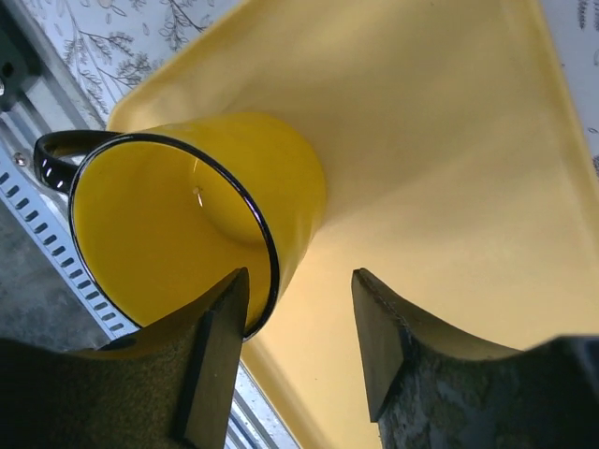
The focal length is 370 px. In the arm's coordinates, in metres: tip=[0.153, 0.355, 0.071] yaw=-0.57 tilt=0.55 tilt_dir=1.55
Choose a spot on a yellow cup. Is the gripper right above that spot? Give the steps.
Yellow cup: at (178, 205)
Where the gripper would land: (336, 220)
Error right in the image ≈ -0.079 m
Error up in the image ≈ 0.010 m
Image right, in the arm's axes = (cos(yaw), sin(yaw)) = (cos(-0.57), sin(-0.57)) = (0.842, -0.540)
Image up, in the arm's axes = (-sin(yaw), cos(yaw)) = (0.540, 0.842)
Move = error right * image right + error up * image up = -0.079 * (0.842, -0.540) + 0.010 * (0.540, 0.842) = (-0.061, 0.051) m
Goal = tip + move = (0.153, 0.355) + (-0.061, 0.051) = (0.092, 0.406) m
Length of the move = sqrt((-0.061)^2 + 0.051^2) = 0.080 m
Lined up (within 0.02 m)? 0.080 >= 0.02, so no
